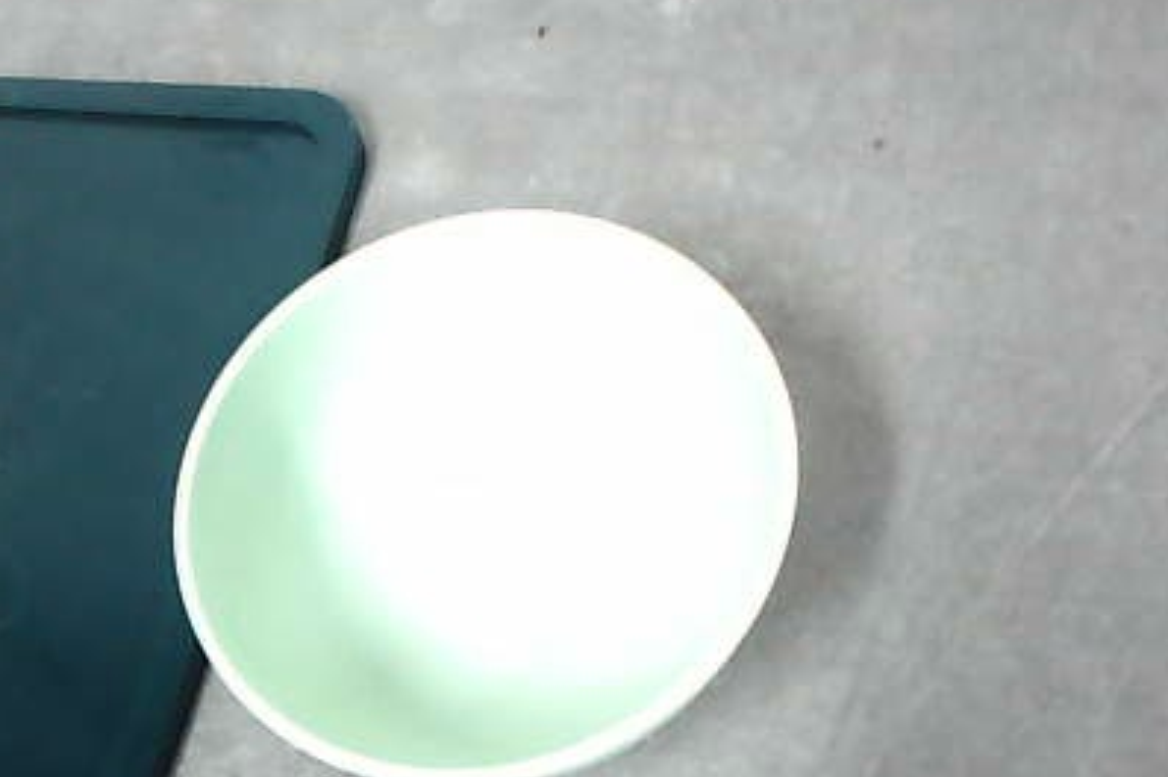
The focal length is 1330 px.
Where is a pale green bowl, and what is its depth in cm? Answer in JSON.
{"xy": [483, 516], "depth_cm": 34.3}
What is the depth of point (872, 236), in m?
0.343
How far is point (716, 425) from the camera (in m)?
0.311
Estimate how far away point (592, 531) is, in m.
0.334
